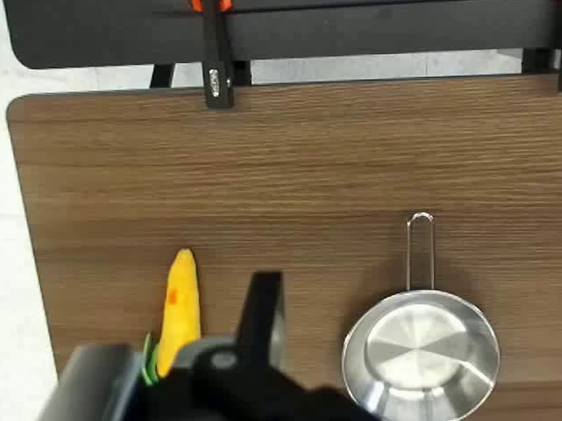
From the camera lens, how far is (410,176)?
1.703 feet

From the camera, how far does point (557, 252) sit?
0.53 metres

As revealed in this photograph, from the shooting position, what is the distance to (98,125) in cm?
53.2

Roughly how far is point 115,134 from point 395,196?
22.8 centimetres

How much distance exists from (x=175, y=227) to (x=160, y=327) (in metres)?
0.10

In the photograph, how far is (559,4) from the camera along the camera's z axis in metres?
0.45

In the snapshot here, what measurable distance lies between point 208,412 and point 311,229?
43.7 cm

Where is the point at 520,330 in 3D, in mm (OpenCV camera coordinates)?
(213, 107, 560)

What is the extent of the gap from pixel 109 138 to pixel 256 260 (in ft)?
0.50

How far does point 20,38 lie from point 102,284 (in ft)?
0.69

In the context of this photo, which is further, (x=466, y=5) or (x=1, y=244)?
(x=1, y=244)

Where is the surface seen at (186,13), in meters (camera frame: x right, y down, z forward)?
(-0.068, -0.145, 0.491)

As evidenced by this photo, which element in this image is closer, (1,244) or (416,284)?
(416,284)

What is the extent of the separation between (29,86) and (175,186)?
82.9 centimetres

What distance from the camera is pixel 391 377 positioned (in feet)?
1.90

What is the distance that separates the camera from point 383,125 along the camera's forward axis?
1.659ft

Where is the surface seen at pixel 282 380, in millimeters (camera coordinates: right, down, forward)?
(0, 29, 111)

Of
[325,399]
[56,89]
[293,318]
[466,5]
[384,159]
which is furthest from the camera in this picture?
[56,89]

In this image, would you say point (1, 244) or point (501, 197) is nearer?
point (501, 197)

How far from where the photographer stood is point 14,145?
54.5 centimetres

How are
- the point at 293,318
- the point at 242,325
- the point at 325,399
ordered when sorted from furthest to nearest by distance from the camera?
the point at 293,318 → the point at 242,325 → the point at 325,399

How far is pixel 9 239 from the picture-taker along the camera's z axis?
1.39 meters

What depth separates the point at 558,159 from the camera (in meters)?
0.50
